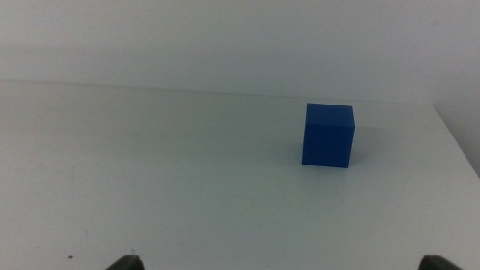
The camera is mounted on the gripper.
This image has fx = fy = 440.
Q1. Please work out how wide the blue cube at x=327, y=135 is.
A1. 1.9 inches

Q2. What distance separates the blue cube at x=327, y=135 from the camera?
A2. 17.6 inches

